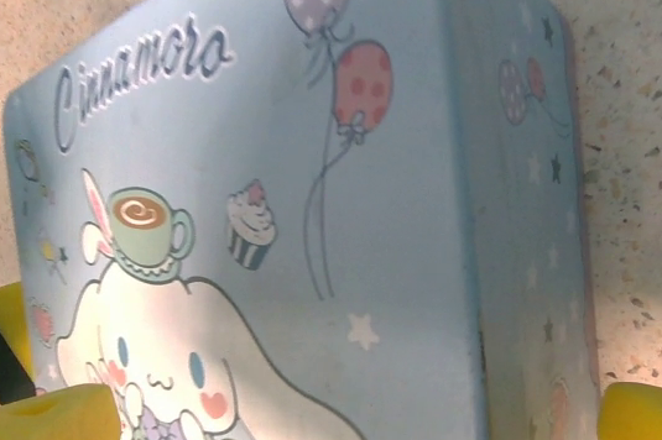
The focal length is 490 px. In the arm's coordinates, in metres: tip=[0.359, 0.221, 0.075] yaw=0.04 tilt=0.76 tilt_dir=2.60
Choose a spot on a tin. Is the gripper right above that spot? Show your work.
Tin: at (323, 236)
Spot straight below the gripper: (356, 408)
Error right in the image ≈ 0.004 m
Error up in the image ≈ 0.035 m
Image right, in the arm's axes = (cos(yaw), sin(yaw)) = (cos(0.04), sin(0.04)) = (0.999, 0.040)
Image up, in the arm's axes = (-sin(yaw), cos(yaw)) = (-0.040, 0.999)
Move = error right · image right + error up · image up = 0.004 · (0.999, 0.040) + 0.035 · (-0.040, 0.999) = (0.003, 0.035) m
Goal = tip + move = (0.359, 0.221) + (0.003, 0.035) = (0.362, 0.256) m
Distance to move = √(0.003² + 0.035²) = 0.035 m
Lined up (within 0.02 m)? 0.035 ≥ 0.02, so no
